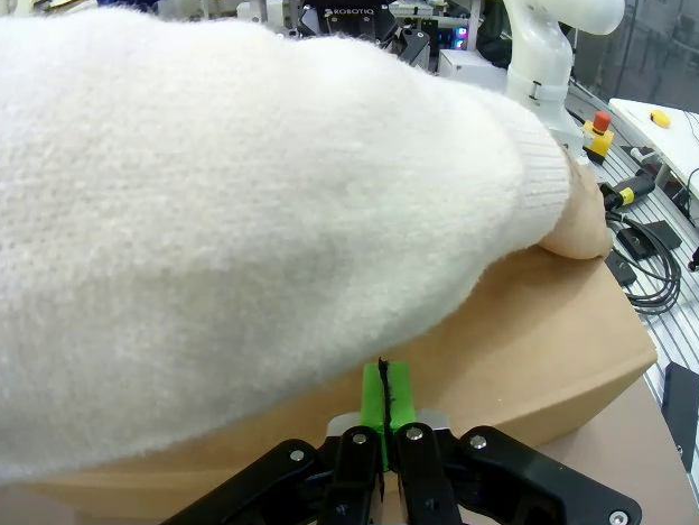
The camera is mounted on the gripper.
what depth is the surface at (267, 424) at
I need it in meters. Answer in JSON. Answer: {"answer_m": 0.158}
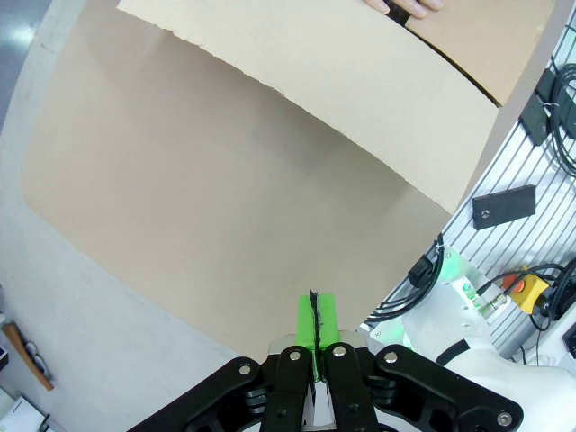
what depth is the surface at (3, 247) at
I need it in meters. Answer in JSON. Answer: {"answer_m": 1.506}
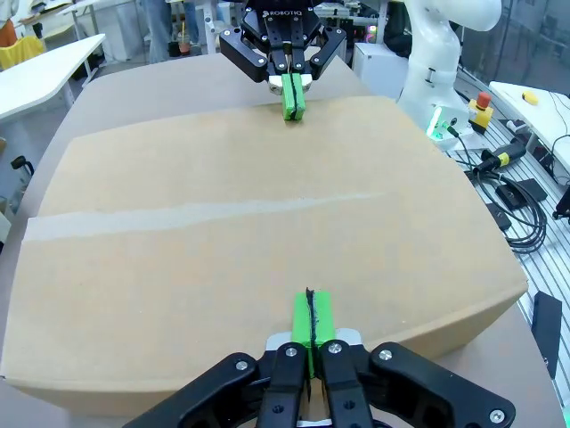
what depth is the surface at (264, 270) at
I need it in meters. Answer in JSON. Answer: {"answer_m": 0.171}
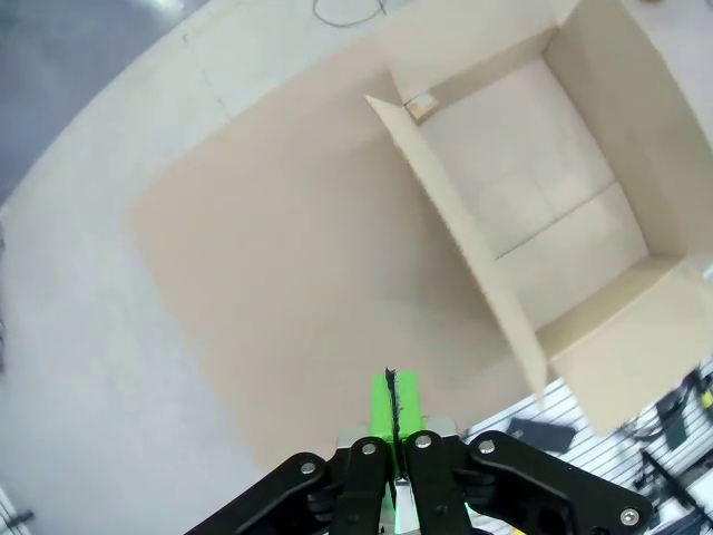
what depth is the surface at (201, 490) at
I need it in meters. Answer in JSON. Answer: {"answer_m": 1.609}
